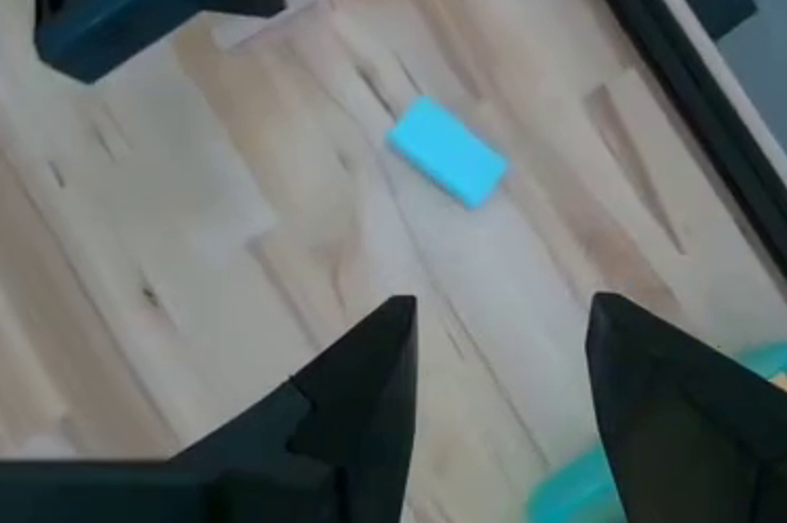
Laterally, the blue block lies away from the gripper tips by 0.2 in to the left.
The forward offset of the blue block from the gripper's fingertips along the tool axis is 10.0 in.
